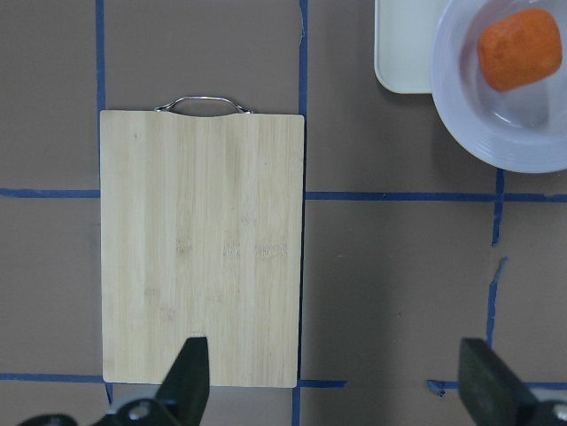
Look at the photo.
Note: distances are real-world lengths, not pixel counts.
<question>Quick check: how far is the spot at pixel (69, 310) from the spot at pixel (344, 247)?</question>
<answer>roughly 0.355 metres</answer>
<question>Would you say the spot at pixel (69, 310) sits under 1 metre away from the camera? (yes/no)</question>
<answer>Yes.</answer>
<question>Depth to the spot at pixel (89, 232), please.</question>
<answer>0.509 metres from the camera.</answer>
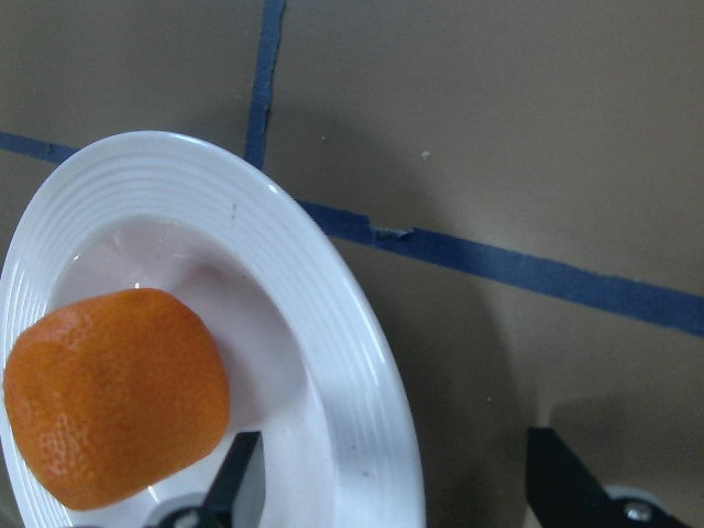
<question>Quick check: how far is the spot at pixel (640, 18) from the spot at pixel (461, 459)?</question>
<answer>roughly 0.133 metres</answer>
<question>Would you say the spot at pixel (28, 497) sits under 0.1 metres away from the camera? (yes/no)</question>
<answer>No.</answer>
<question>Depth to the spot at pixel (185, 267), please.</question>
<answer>0.198 metres from the camera.</answer>
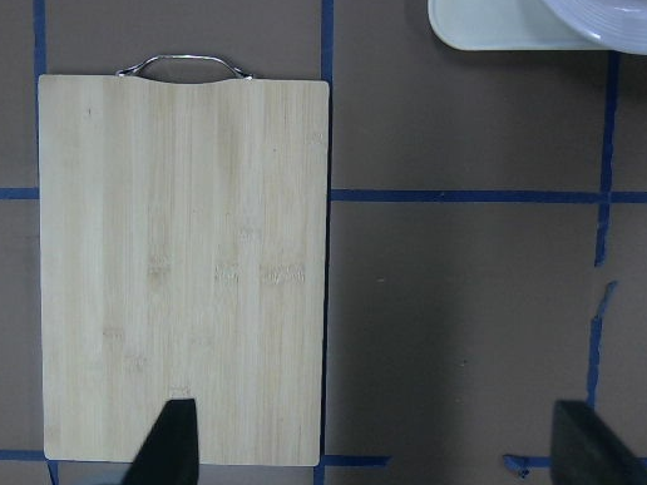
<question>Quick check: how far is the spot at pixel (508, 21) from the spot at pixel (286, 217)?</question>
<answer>roughly 0.247 metres</answer>
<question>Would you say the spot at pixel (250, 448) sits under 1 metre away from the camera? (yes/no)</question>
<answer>Yes.</answer>
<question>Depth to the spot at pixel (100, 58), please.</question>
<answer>0.482 metres from the camera.</answer>
